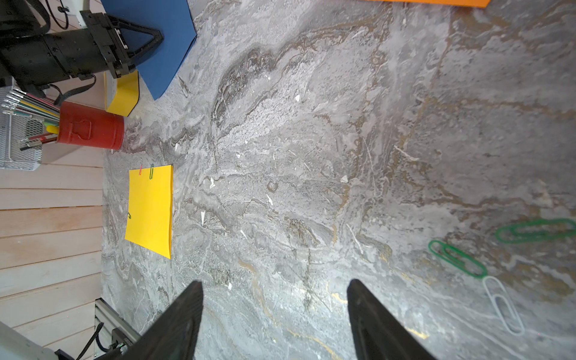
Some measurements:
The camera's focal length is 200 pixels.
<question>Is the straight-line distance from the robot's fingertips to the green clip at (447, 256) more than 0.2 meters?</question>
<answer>No</answer>
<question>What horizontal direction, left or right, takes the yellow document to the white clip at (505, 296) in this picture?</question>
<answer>Right</answer>
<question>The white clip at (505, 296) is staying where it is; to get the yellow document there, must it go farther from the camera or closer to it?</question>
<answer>Closer</answer>
